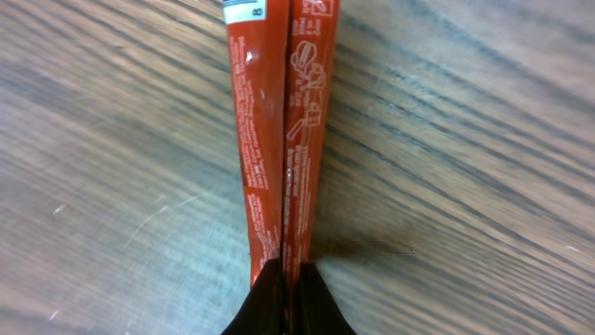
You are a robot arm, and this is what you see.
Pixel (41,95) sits 4.1 in from the camera.
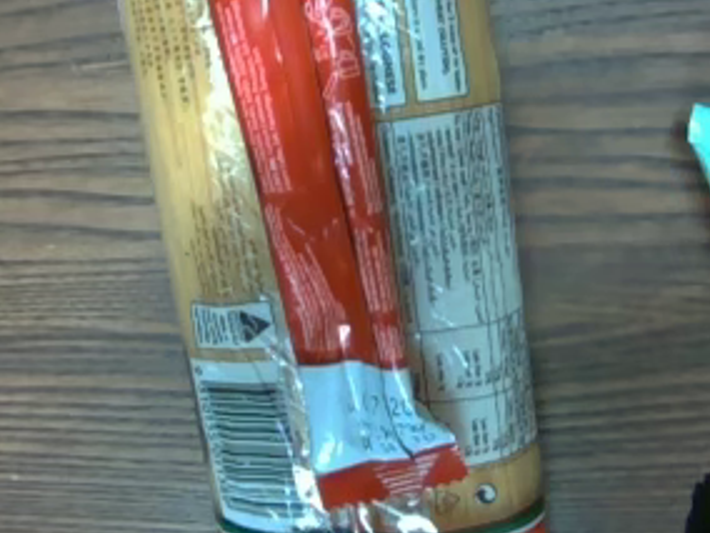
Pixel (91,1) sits 8.0 in from the camera.
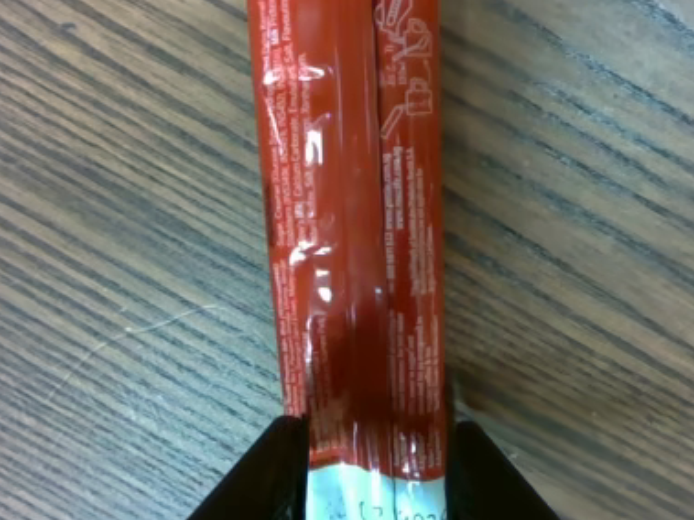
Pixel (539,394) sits 4.2 in from the camera.
